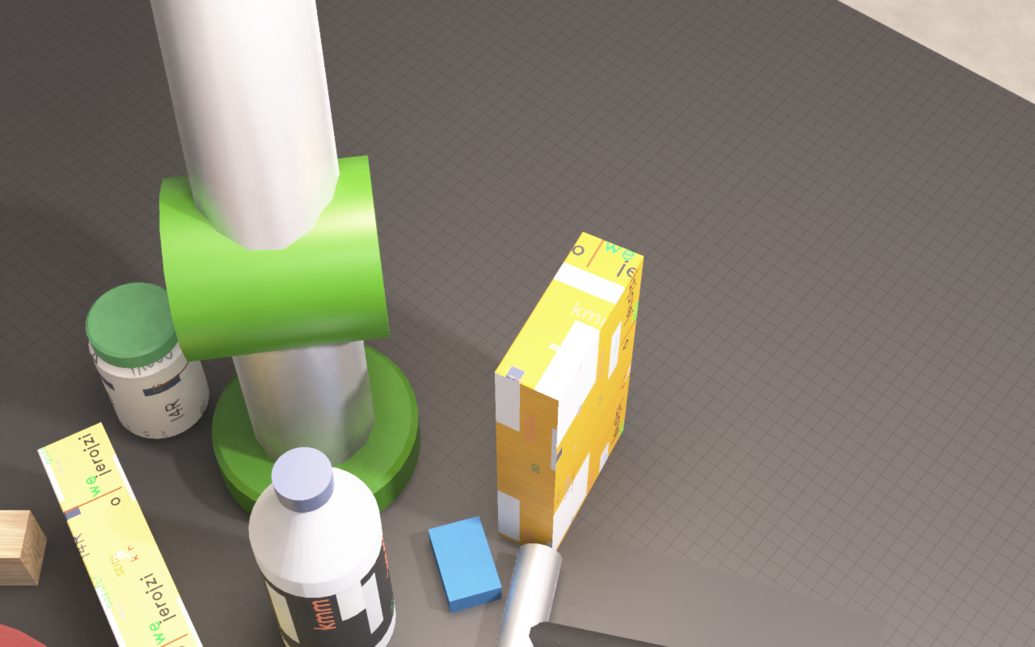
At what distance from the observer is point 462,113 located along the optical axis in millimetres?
1095

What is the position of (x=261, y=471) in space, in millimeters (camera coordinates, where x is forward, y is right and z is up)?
(878, -156, -90)

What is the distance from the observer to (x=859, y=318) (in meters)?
0.987

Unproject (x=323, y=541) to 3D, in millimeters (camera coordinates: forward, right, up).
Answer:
(732, -98, -110)

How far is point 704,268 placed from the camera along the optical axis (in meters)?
1.011

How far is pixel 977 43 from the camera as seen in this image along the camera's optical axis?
78.43 inches

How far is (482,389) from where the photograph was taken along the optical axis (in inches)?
37.55

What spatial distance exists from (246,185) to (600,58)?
1.632 ft

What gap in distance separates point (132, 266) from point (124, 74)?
190 mm

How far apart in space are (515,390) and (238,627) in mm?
247

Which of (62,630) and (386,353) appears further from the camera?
(386,353)

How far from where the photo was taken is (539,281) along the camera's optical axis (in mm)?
1004

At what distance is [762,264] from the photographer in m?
1.013

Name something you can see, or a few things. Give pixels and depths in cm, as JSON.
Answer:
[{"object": "block", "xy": [465, 564], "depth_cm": 86.3}, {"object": "jar", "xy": [145, 361], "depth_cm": 85.9}]

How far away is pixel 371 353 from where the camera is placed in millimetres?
927

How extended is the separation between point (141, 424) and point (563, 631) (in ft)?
0.980

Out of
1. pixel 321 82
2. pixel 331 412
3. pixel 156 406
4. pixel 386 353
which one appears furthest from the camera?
pixel 386 353

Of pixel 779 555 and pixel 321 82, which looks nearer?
pixel 321 82
